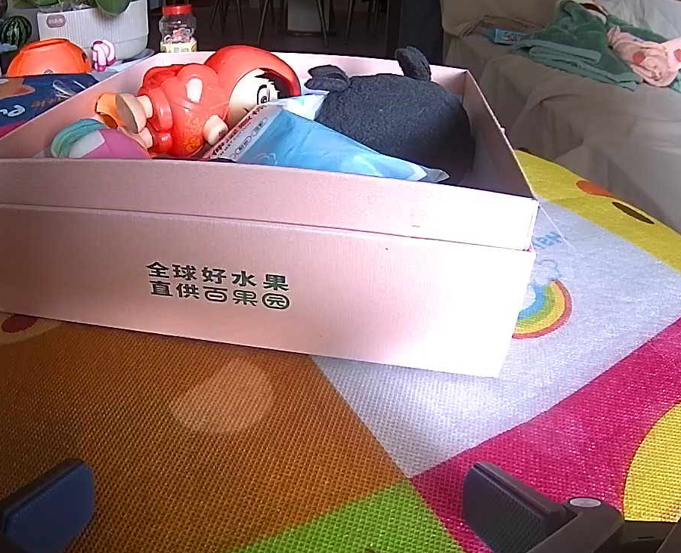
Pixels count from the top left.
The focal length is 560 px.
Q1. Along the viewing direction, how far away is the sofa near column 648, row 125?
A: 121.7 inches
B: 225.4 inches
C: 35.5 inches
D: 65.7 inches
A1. C

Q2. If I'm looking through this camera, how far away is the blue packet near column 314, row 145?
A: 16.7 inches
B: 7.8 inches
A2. B

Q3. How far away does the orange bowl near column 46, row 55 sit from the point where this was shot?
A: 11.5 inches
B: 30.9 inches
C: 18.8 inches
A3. B

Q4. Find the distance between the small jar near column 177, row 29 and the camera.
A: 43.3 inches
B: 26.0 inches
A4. A

